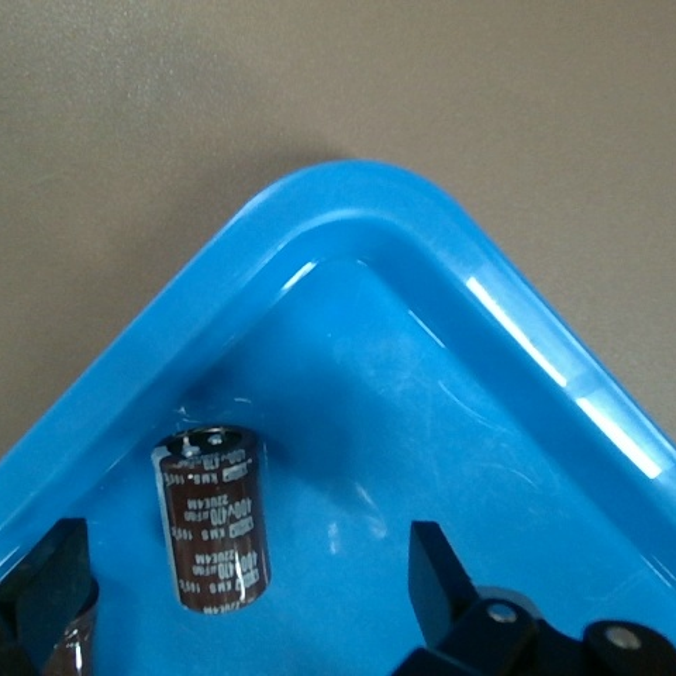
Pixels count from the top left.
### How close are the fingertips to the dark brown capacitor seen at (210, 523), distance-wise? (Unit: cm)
2.5

